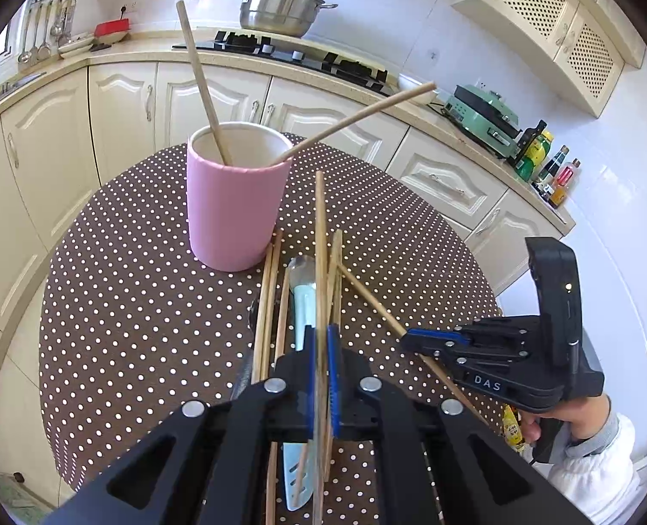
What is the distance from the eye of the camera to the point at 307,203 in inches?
12.79

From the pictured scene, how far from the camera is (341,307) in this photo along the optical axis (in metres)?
0.246

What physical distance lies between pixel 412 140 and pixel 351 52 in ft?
2.120

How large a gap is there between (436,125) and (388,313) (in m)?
0.645

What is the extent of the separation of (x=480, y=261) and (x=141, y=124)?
4.653ft

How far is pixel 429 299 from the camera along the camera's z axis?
11.54 inches

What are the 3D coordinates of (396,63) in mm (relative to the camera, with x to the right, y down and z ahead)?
(330, -892, 900)

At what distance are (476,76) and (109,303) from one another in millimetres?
1445

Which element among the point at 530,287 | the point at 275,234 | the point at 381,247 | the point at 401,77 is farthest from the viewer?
the point at 530,287

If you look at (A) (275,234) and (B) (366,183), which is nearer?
(A) (275,234)

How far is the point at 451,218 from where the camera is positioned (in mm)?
835

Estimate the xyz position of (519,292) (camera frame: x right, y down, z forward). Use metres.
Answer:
(0.902, 0.133, 0.965)

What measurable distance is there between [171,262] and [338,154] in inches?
13.68

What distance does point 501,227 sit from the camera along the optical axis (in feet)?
2.668

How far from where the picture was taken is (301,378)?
8.5cm

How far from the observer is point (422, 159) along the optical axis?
701 mm

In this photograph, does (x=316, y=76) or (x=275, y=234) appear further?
(x=316, y=76)

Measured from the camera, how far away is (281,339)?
0.646 feet

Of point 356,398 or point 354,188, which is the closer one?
point 356,398

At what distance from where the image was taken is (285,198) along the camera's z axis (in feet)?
1.050

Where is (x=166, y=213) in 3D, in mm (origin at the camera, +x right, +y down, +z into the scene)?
(-169, -54, 246)

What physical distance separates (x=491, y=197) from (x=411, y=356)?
76.0 cm

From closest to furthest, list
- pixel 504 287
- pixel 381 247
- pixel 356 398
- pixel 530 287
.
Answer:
pixel 356 398 < pixel 381 247 < pixel 530 287 < pixel 504 287
